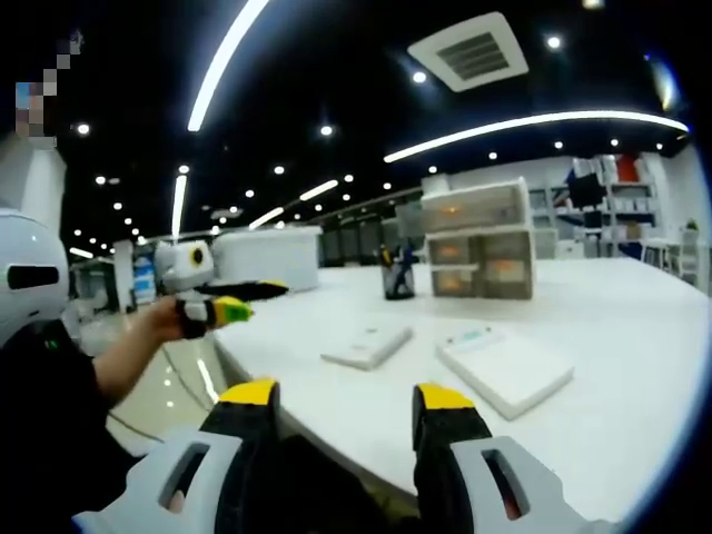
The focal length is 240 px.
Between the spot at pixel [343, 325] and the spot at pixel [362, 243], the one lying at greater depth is the spot at pixel [362, 243].
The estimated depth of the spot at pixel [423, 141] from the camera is 3.53 m.
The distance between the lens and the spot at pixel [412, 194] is 5.39 m.
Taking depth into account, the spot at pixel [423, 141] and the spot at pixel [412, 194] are 1.91 m apart.
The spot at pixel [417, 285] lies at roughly 0.71 m from the camera.
